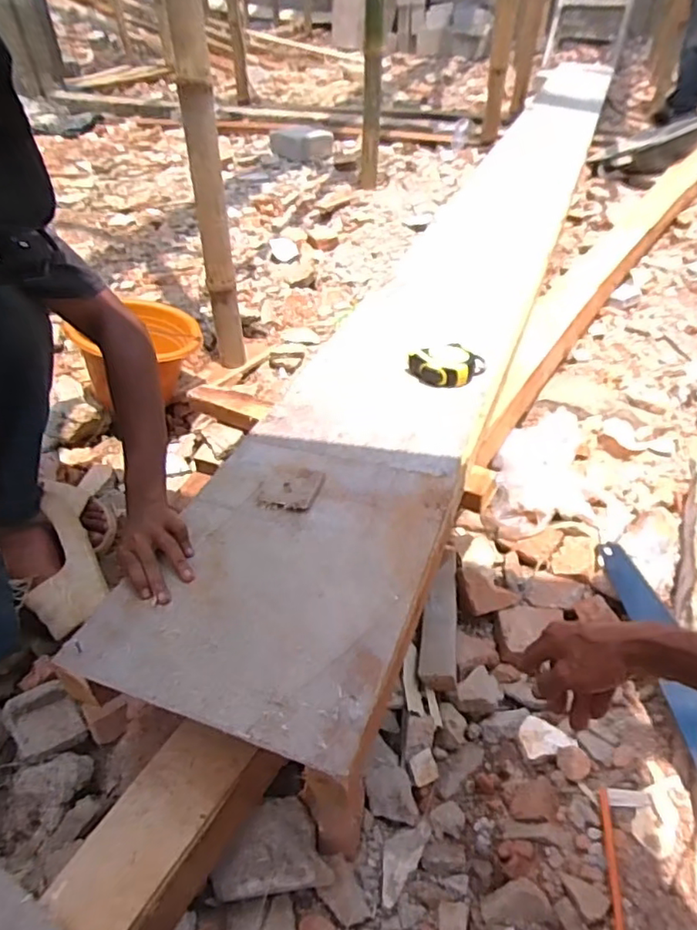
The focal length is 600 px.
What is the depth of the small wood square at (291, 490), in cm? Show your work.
Opposite edges: (258, 489), (320, 489)
Physical size ~ 8.3 cm
Size in the image = 320 - 258 = 62 px
Distance = focal length * physical size / size in the image = 600 * 8.3 / 62 = 80.3 cm
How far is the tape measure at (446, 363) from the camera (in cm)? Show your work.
Opposite edges: (406, 365), (485, 365)
Physical size ~ 13.2 cm
Size in the image = 485 - 406 = 79 px
Distance = focal length * physical size / size in the image = 600 * 13.2 / 79 = 100.3 cm
